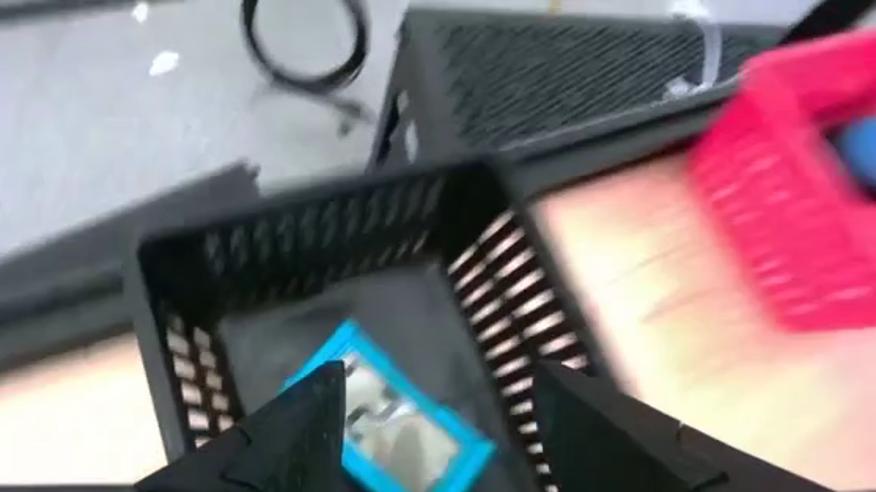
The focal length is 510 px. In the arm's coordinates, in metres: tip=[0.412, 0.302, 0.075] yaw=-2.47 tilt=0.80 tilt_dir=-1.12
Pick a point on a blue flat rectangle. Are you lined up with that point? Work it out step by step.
Blue flat rectangle: at (393, 433)
Where the gripper would land if lowered straight down: (386, 418)
Error right in the image ≈ 0.002 m
Error up in the image ≈ -0.004 m
Image right, in the arm's axes = (cos(yaw), sin(yaw)) = (cos(-2.47), sin(-2.47)) = (-0.783, -0.622)
Image up, in the arm's axes = (-sin(yaw), cos(yaw)) = (0.622, -0.783)
Move = error right × image right + error up × image up = 0.002 × (-0.783, -0.622) + (-0.004) × (0.622, -0.783) = (-0.004, 0.002) m
New position = tip + move = (0.412, 0.302) + (-0.004, 0.002) = (0.408, 0.304) m
Distance to move = √((-0.004)² + 0.002²) = 0.004 m
Lined up (within 0.02 m)? 0.004 < 0.02, so yes
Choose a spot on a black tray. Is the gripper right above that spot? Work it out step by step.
Black tray: at (197, 258)
Where the gripper would land if lowered straight down: (386, 418)
Error right in the image ≈ -0.057 m
Error up in the image ≈ 0.035 m
Image right, in the arm's axes = (cos(yaw), sin(yaw)) = (cos(-2.47), sin(-2.47)) = (-0.783, -0.622)
Image up, in the arm's axes = (-sin(yaw), cos(yaw)) = (0.622, -0.783)
Move = error right × image right + error up × image up = -0.057 × (-0.783, -0.622) + 0.035 × (0.622, -0.783) = (0.066, 0.008) m
New position = tip + move = (0.412, 0.302) + (0.066, 0.008) = (0.478, 0.310) m
Distance to move = √(0.066² + 0.008²) = 0.066 m
Lined up (within 0.02 m)? 0.066 ≥ 0.02, so no
